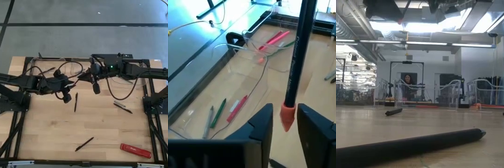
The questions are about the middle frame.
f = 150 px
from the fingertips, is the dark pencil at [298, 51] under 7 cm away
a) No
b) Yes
b
